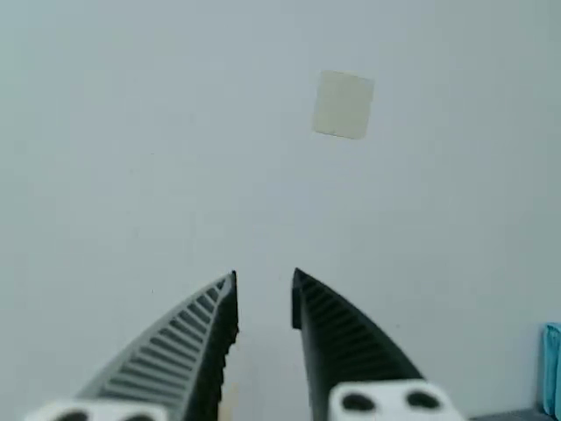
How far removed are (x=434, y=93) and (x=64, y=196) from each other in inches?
13.54

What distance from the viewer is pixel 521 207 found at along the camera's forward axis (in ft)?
1.451

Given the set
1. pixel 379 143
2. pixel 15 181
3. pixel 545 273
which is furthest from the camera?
pixel 545 273

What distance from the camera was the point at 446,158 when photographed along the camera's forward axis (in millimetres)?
404

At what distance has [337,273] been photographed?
395mm

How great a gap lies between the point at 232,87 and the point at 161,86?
2.25 inches

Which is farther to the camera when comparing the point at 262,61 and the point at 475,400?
the point at 475,400

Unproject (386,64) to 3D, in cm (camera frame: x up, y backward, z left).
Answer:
(13.6, -36.6, -9.8)

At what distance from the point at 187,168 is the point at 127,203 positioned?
2.23 inches

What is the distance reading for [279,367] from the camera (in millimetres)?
398

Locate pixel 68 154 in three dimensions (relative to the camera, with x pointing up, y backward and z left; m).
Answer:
(0.045, -0.309, 0.164)

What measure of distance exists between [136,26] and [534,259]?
0.480 meters

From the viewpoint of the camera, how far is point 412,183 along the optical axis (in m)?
0.399

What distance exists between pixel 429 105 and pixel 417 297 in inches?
7.89

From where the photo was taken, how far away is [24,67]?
289 millimetres

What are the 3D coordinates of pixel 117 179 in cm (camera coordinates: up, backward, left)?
(2.7, -32.2, 13.1)

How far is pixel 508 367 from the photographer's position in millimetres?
487

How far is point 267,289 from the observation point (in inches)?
14.90

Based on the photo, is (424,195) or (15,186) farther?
(424,195)

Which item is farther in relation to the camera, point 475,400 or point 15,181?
point 475,400

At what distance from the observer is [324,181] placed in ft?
1.225

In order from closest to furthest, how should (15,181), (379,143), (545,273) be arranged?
(15,181) → (379,143) → (545,273)

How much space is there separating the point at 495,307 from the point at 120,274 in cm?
41.0
